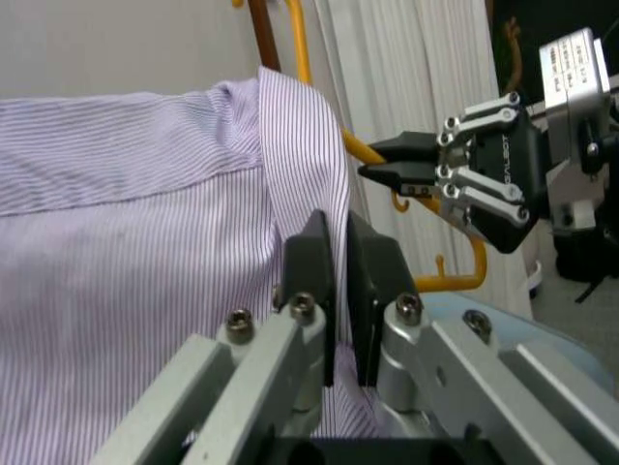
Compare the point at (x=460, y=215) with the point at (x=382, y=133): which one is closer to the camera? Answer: the point at (x=460, y=215)
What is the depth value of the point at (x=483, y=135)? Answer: 23.4cm
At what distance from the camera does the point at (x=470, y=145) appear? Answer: 24.4cm
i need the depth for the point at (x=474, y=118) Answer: 24.1cm
